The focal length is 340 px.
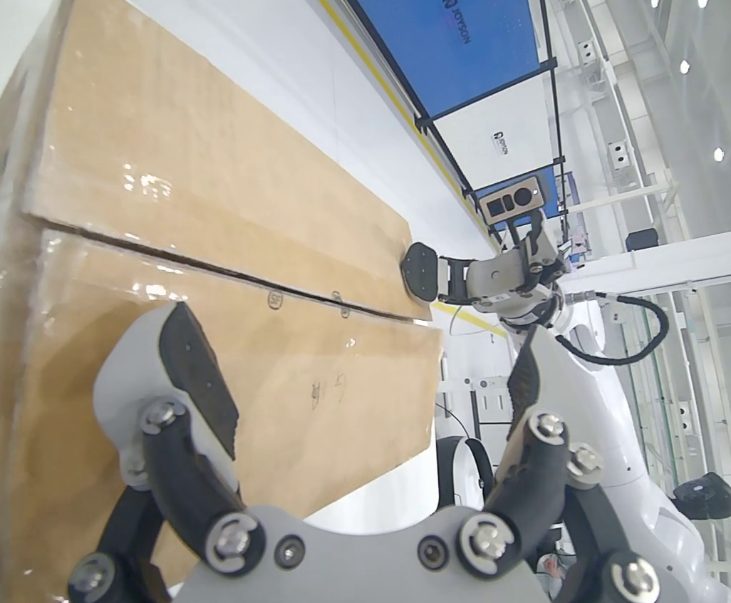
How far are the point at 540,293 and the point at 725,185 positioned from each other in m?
6.420

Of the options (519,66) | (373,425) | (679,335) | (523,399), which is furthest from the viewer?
(679,335)

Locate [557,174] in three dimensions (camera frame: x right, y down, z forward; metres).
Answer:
(1.996, -1.325, 3.552)

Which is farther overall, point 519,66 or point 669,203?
point 669,203

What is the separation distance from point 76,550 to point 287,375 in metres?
0.102

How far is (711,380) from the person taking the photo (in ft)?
16.401

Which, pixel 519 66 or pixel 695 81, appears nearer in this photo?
pixel 519 66

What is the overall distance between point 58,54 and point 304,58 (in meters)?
1.916

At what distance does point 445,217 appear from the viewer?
3249 millimetres

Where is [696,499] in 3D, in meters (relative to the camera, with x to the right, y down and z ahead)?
(1.481, 0.884, 1.381)

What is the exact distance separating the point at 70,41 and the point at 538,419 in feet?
0.612

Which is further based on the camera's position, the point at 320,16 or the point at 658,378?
the point at 658,378

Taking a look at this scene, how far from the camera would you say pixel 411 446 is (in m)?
0.309

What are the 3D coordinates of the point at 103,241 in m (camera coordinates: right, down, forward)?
(-0.084, -0.019, 0.105)

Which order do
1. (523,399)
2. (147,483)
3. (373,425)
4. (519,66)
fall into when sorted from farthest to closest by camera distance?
1. (519,66)
2. (373,425)
3. (523,399)
4. (147,483)

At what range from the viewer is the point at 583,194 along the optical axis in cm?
523.1

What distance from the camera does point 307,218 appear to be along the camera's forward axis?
21.5 centimetres

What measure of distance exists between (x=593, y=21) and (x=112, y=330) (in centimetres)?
679.6

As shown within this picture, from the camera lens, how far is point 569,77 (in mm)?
4825

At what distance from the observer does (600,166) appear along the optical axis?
5087 mm

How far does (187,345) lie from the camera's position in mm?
96

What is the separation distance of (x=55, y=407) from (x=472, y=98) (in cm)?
326.1

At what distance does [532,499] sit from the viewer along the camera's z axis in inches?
2.54
